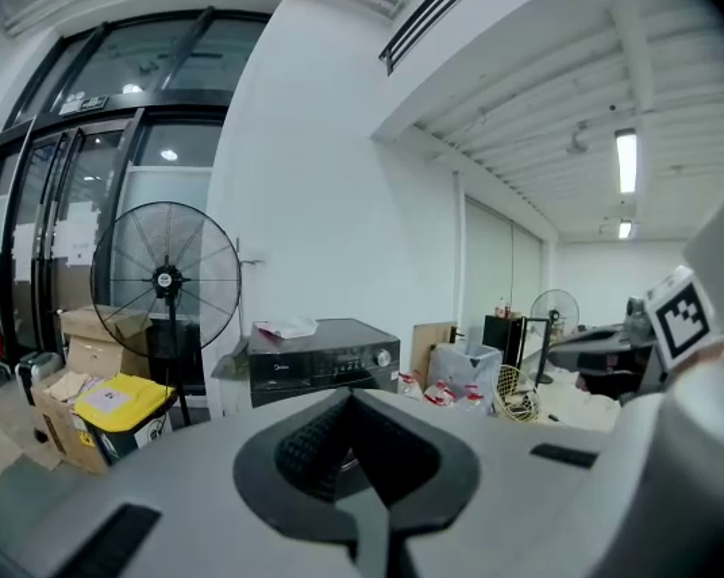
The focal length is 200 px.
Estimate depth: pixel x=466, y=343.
roughly 6.7 feet

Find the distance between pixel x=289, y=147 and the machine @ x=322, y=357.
roughly 4.9 feet

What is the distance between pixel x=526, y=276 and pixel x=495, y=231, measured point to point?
roughly 5.0 feet

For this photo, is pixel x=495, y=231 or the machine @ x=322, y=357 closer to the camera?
the machine @ x=322, y=357

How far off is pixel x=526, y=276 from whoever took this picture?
roughly 11.5 feet

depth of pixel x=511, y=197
roughly 9.0 feet

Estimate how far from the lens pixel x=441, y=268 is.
roughly 6.7 feet

